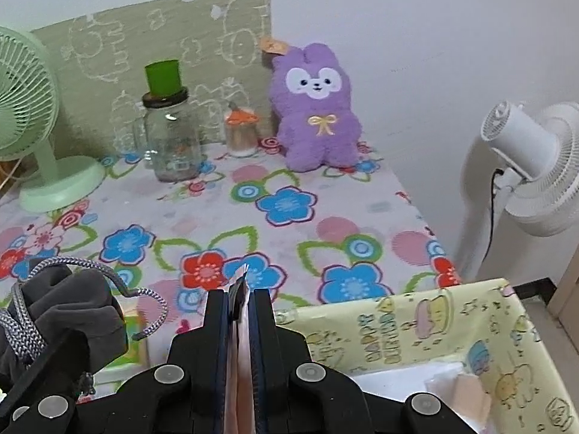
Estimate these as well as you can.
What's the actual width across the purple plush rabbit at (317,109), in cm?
13.2 cm
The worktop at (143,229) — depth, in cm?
49.3 cm
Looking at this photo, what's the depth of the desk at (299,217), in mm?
478 mm
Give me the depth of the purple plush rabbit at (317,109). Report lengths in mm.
546 mm
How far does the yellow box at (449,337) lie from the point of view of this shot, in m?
0.242 m
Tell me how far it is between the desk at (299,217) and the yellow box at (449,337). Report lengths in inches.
10.5 in
